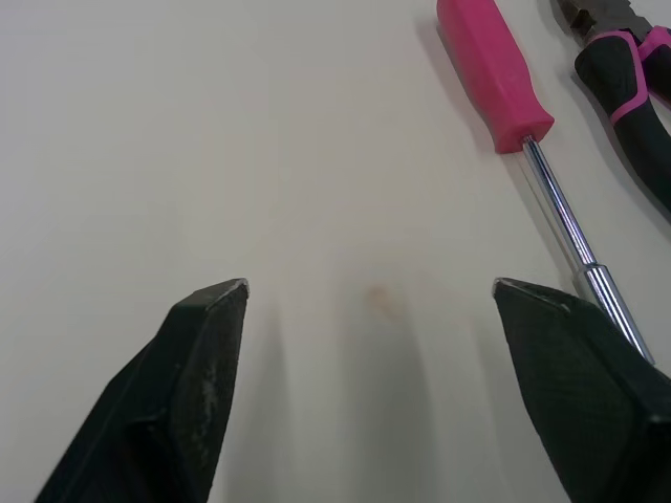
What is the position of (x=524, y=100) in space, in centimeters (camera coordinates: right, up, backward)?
(7.0, 5.8, -15.2)

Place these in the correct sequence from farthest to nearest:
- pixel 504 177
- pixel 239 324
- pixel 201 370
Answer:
pixel 504 177
pixel 239 324
pixel 201 370

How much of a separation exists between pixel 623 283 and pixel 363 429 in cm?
10.1

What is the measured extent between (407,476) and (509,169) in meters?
0.116

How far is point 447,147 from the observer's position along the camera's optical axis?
0.534 feet

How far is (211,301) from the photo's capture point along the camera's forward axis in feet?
0.258

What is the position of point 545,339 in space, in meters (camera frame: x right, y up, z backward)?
(0.039, -0.016, -0.077)

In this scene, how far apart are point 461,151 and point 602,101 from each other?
6.3 cm

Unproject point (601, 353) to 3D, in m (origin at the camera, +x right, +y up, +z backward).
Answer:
(0.041, -0.015, -0.063)

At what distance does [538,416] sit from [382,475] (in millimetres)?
54

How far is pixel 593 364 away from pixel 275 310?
93mm

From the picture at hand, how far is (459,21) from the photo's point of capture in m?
0.172

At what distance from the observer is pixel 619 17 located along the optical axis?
0.577 ft

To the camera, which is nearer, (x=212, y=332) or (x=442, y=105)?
(x=212, y=332)

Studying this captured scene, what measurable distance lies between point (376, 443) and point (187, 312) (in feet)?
0.244

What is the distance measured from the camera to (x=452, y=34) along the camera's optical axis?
0.177 metres

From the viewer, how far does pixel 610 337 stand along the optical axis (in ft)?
0.214

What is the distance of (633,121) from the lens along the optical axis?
15.4cm

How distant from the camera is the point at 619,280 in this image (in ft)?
0.459

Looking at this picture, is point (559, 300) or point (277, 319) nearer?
point (559, 300)

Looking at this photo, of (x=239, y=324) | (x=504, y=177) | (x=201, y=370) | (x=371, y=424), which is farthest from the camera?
(x=504, y=177)

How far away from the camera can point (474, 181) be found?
157 millimetres

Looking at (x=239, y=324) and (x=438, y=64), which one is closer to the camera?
(x=239, y=324)
